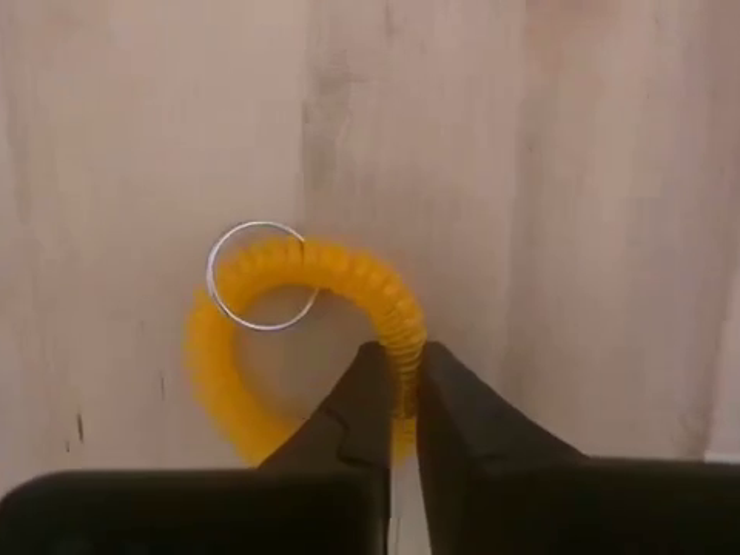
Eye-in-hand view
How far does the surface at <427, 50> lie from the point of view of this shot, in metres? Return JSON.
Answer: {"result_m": 0.126}
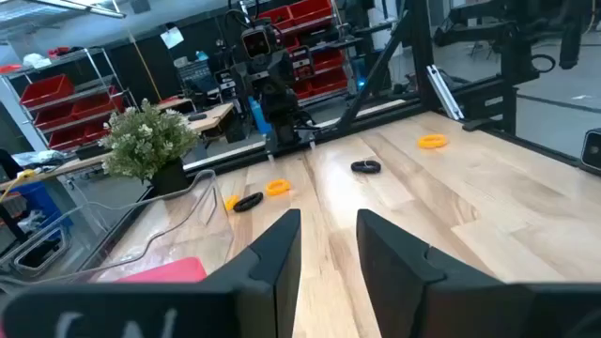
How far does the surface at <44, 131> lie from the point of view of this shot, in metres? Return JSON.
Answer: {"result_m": 3.525}
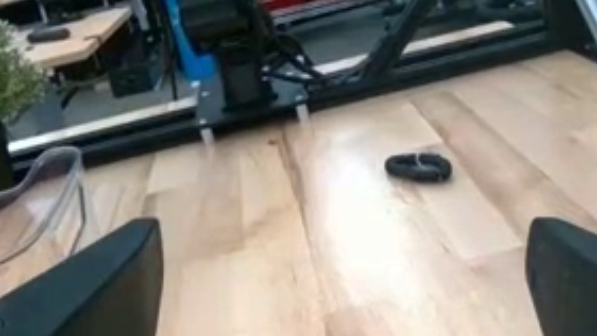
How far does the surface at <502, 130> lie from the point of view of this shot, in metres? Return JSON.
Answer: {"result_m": 0.616}
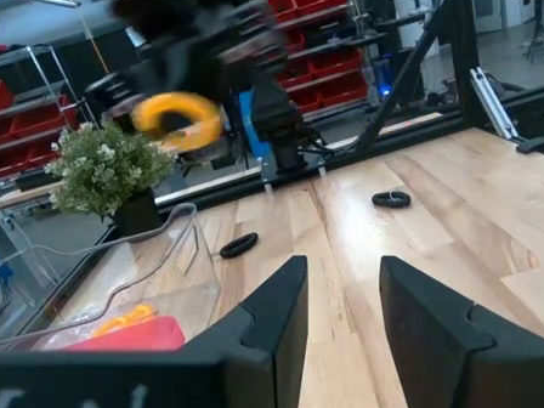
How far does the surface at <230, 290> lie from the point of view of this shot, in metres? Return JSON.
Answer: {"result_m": 0.480}
